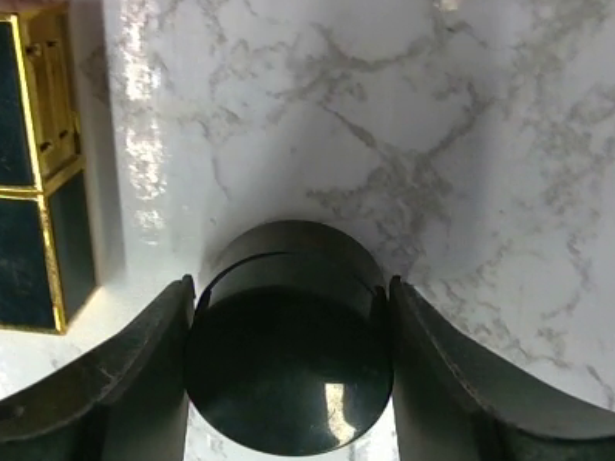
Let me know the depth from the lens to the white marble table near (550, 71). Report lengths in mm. 129 mm.
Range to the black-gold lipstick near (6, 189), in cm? Maybe 12.8 cm.
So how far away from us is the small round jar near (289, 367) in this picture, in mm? Estimated at 126 mm.
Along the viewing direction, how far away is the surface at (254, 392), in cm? That's 12.8 cm.
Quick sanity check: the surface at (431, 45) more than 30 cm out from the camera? No
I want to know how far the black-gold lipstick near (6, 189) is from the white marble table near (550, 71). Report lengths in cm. I get 12.0 cm.
